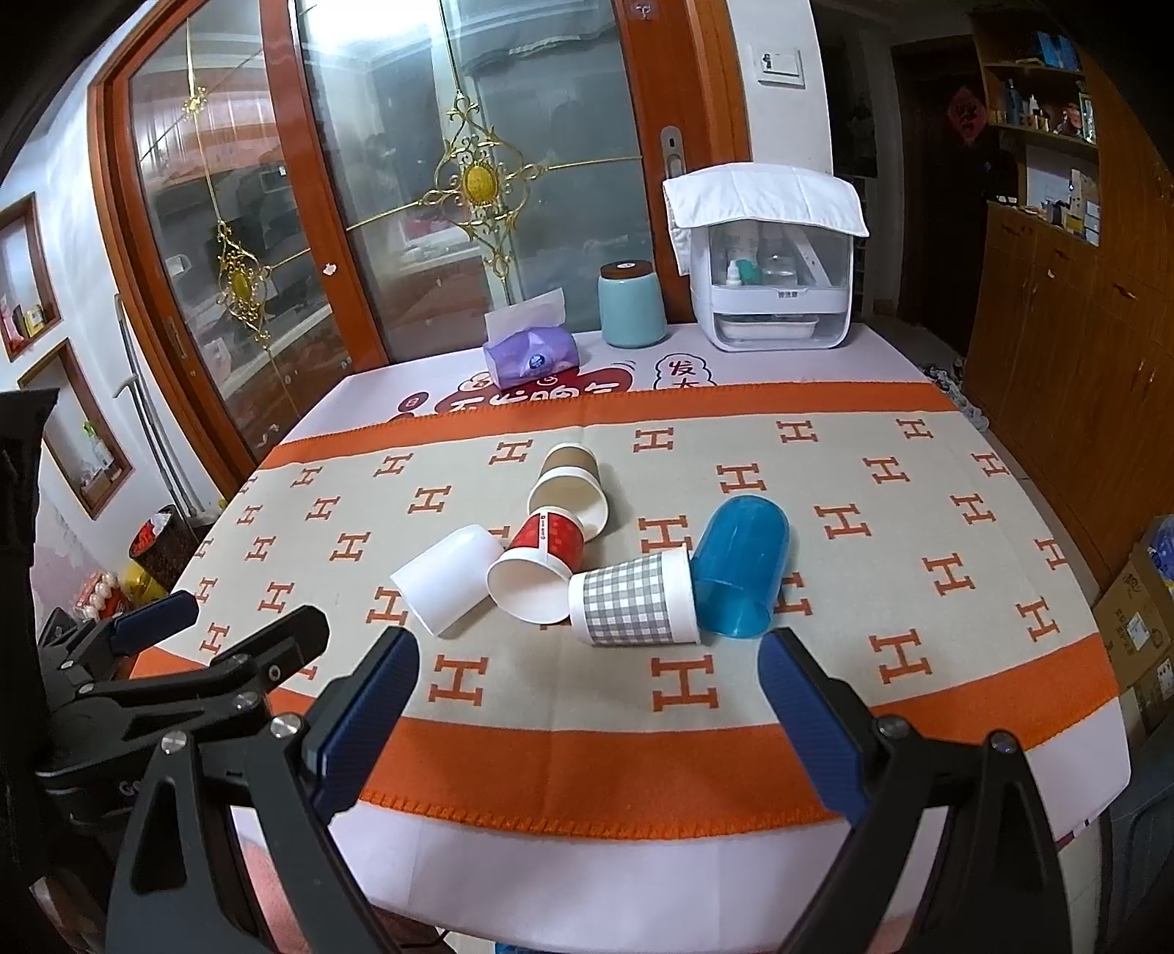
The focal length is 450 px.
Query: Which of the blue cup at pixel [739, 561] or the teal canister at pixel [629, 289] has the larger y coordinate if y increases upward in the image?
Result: The teal canister.
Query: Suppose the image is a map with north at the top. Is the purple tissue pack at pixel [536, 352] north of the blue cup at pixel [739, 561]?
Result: Yes.
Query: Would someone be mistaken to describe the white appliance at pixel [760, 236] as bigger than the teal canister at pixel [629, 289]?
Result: No.
